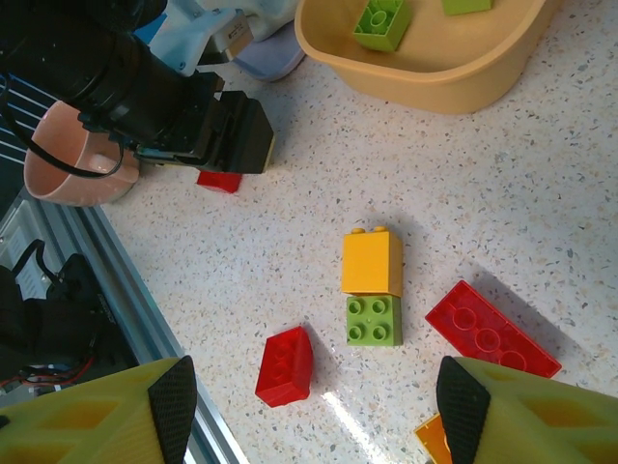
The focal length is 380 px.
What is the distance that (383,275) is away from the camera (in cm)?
23.1

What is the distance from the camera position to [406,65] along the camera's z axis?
0.29m

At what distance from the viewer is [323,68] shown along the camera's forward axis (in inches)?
13.16

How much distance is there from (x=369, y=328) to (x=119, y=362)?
264mm

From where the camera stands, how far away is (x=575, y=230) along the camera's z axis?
21.4 cm

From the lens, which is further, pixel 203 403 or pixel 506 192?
pixel 203 403

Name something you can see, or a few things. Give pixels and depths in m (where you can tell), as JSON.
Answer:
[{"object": "yellow-orange tub", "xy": [425, 82], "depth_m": 0.209}, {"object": "pink mug", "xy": [59, 179]}]

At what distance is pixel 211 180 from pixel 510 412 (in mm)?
307

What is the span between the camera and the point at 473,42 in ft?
0.88

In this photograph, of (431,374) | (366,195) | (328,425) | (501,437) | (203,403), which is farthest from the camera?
(203,403)

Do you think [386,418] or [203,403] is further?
[203,403]

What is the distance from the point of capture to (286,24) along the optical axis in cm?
36.1

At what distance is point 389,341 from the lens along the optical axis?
0.761ft

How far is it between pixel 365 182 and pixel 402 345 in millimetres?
121

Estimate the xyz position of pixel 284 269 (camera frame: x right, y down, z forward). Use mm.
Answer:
(-21, 27, 305)

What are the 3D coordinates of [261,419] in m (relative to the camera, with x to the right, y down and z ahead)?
(-0.037, 0.138, 0.284)

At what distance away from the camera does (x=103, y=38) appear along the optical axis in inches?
8.05

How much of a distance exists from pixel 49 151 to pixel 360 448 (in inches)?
17.66
